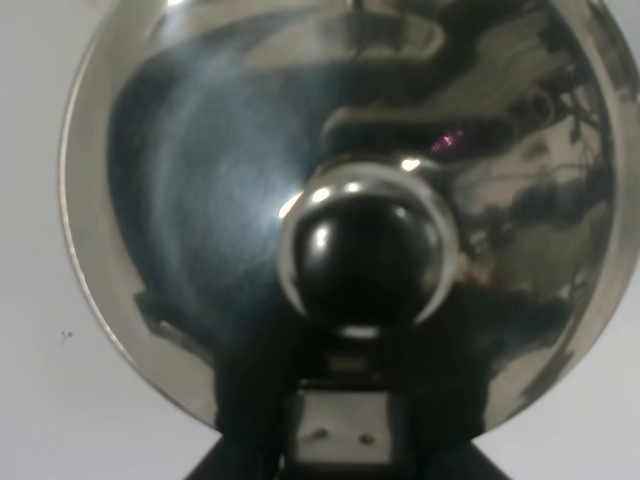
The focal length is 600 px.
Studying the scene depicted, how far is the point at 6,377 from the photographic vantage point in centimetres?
26.6
